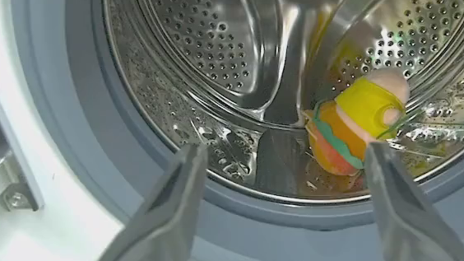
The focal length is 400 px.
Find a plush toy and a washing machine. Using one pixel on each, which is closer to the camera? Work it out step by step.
Plush toy: at (350, 120), depth ~ 54.7 cm
Washing machine: at (64, 9), depth ~ 19.7 cm
Compare the depths: 19.7 < 54.7
Answer: washing machine
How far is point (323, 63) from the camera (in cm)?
62.0
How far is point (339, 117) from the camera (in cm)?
55.6
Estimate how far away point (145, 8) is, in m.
0.582
